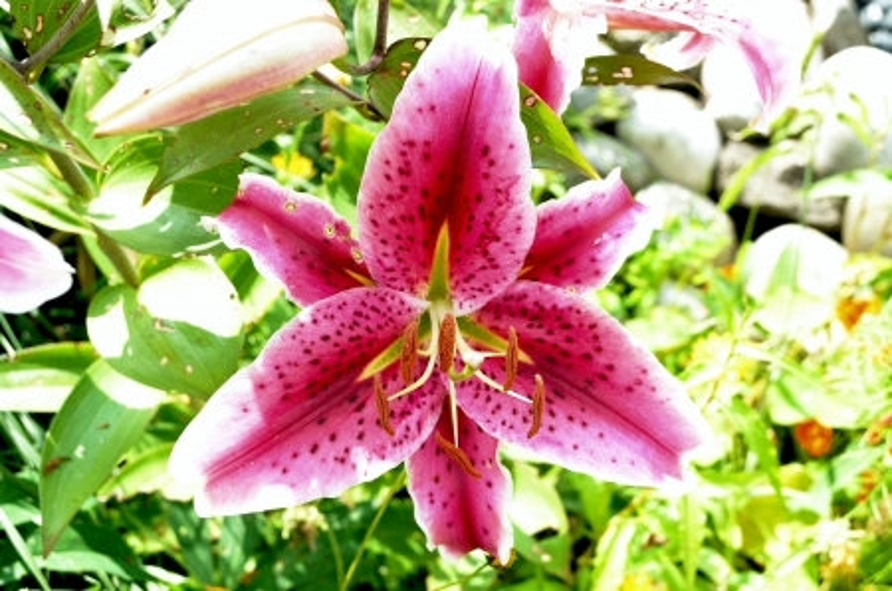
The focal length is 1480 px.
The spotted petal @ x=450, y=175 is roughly 5 cm across.
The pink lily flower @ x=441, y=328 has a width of 16 cm.
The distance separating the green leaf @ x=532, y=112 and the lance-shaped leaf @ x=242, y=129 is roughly 9 cm.
